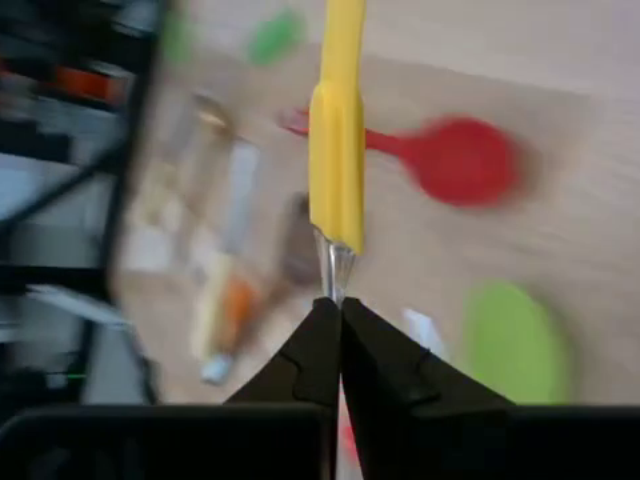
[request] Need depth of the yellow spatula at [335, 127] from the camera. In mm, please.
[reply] Approximately 104 mm
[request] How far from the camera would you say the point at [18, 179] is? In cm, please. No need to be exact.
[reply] Approximately 399 cm
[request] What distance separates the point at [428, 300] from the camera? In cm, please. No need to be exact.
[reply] Approximately 24 cm
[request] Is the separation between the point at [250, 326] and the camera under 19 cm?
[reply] No
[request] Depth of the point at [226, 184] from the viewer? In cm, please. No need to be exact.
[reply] Approximately 42 cm
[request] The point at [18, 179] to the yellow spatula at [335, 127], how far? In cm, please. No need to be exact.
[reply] Approximately 491 cm
